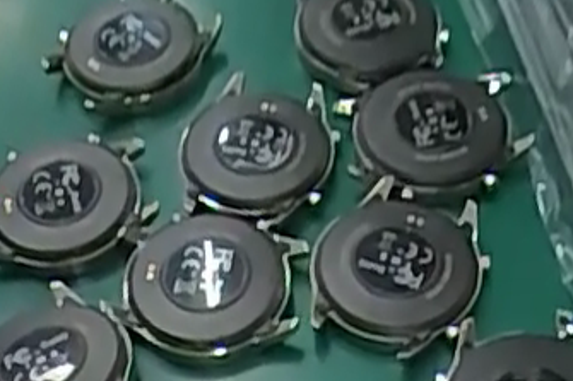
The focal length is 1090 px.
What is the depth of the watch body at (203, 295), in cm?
30.2
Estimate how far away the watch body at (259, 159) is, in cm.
32.7
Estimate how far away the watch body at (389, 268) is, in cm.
29.9
